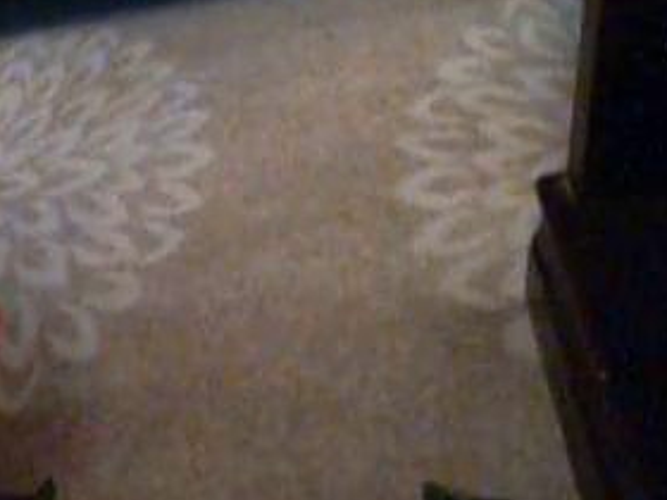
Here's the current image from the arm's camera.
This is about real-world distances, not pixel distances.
The point at <382, 48> to the point at <570, 494>, how far? Reply in plain English.

38.4 cm or so.

Camera distance of the point at <382, 48>? Reply in plain English.

73.8 cm from the camera.

From where this photo was taken, how far away is the point at <425, 246>? Reply in plain English.

That's 57.2 cm.

In this image, is the point at <546, 360> over 100 cm away from the camera?

no

Say whether the point at <144, 27> sits closer to the lens than the point at <570, 494> does.

no

